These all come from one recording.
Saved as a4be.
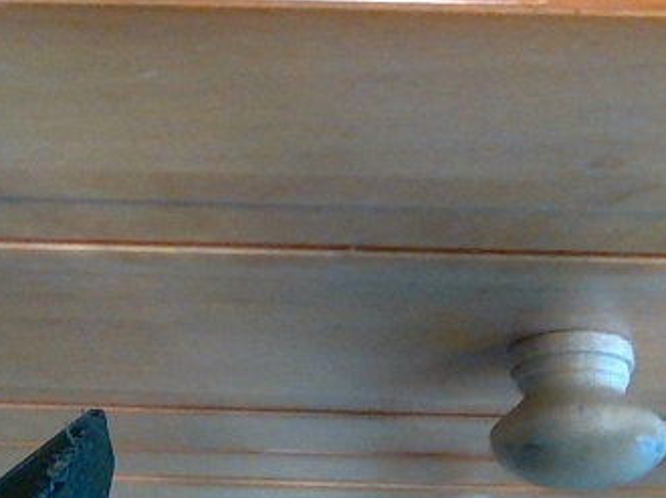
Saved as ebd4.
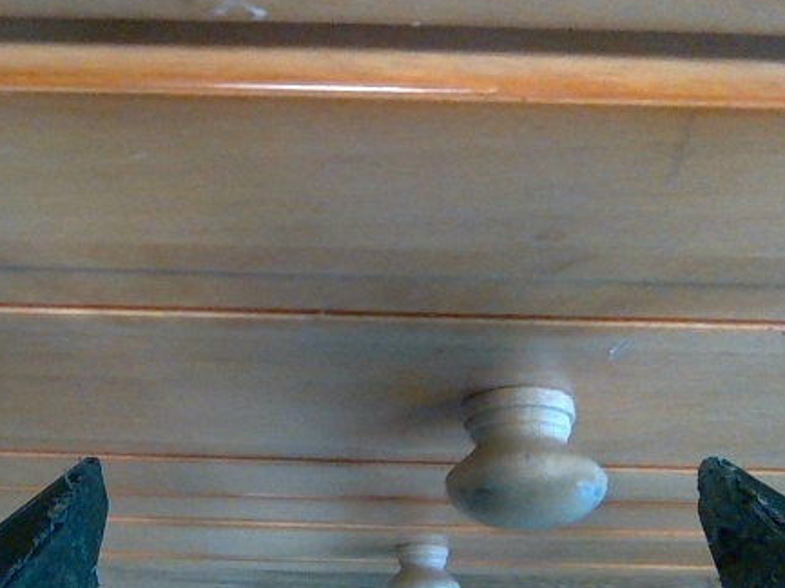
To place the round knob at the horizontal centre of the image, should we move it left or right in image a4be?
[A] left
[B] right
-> A
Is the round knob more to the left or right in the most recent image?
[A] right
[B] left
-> A
